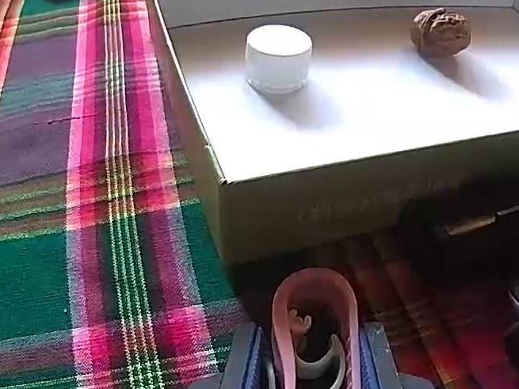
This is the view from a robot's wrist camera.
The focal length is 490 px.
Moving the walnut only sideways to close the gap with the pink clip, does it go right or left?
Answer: left
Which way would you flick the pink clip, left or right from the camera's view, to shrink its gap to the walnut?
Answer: right
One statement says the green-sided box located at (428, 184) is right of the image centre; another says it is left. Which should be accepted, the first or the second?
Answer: the first
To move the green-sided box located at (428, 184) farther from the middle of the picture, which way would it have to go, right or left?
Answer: right
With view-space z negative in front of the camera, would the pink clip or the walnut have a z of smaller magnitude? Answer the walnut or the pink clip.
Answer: the pink clip
